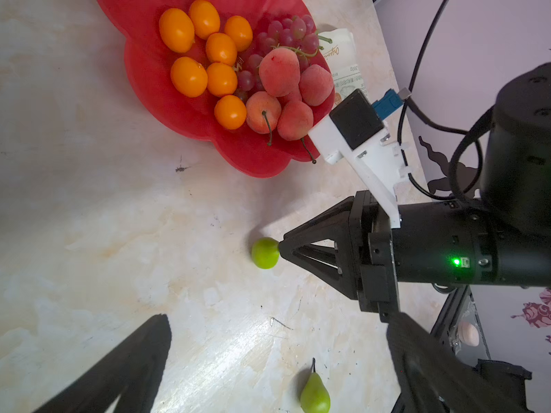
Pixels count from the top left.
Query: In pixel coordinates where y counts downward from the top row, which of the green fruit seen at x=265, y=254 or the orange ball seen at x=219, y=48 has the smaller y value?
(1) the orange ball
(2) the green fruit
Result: (1)
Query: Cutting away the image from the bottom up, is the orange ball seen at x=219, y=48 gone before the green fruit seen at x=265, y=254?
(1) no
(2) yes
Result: (1)
